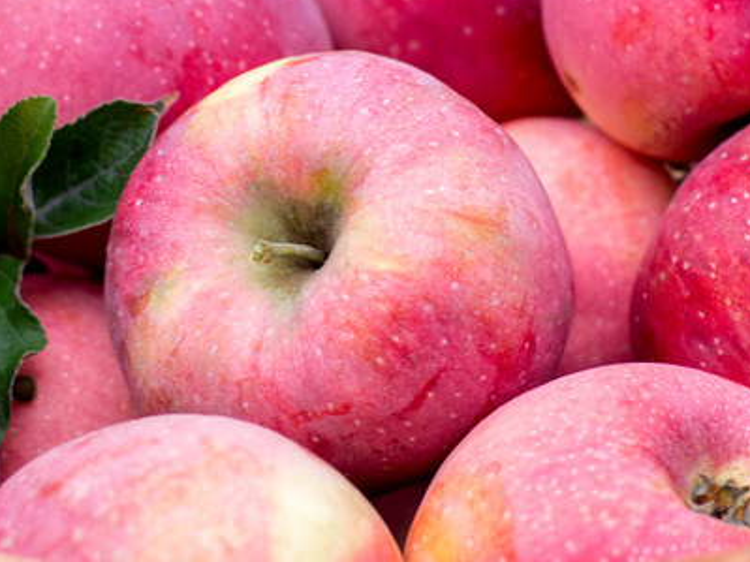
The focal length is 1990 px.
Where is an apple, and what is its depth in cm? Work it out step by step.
Location: (339, 265)
Opposite edges: (113, 228), (572, 299)
Size in pixels = √((572 - 113)² + (299 - 228)²) = 464 px
Real size ≈ 7.5 cm
Distance from the camera = focal length · real size / size in pixels = 1990 · 7.5 / 464 = 32.2 cm
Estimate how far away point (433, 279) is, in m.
0.310
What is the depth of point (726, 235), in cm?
33.9
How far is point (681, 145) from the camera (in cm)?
39.0
